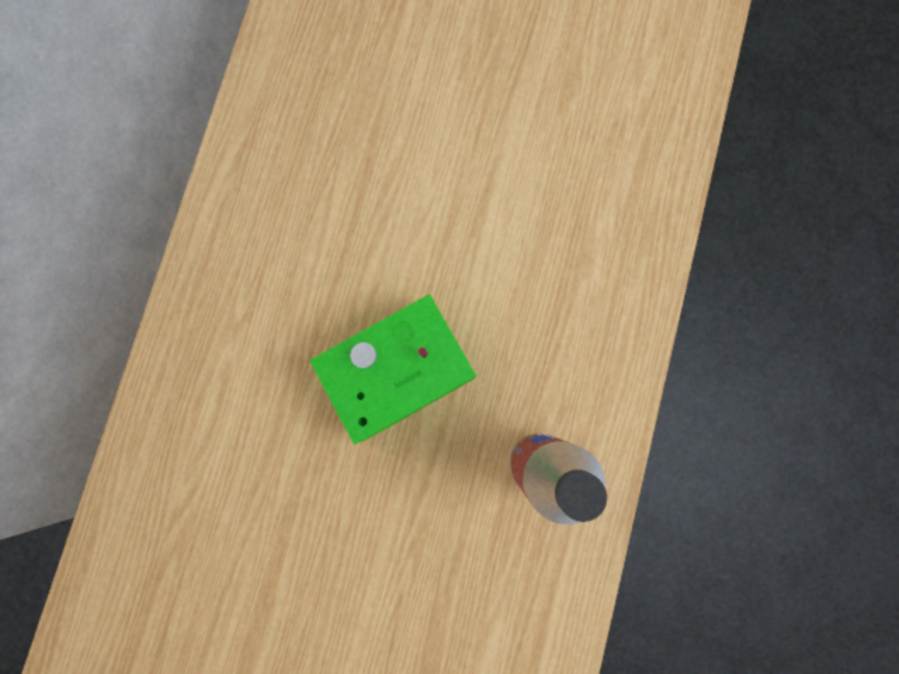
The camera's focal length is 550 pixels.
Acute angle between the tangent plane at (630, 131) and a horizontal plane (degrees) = 0
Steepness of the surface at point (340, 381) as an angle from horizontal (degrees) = 0
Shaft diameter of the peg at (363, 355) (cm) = 2
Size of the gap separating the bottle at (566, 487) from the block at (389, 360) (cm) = 7
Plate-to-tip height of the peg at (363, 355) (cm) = 1
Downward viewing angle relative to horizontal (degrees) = 83
